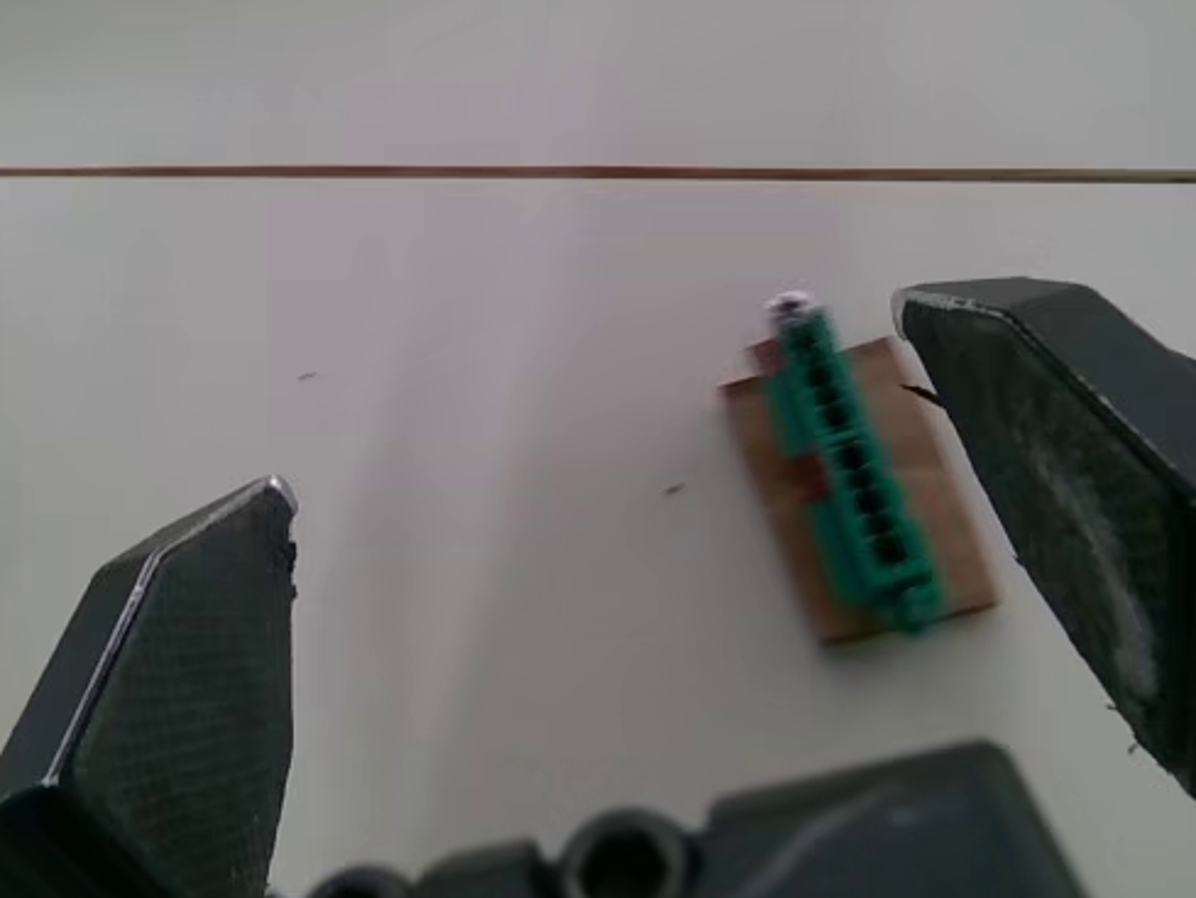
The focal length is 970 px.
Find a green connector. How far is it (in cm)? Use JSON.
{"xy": [869, 537], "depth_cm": 11.9}
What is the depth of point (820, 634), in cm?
12.2
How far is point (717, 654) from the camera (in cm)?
12.4
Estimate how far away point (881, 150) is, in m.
0.160
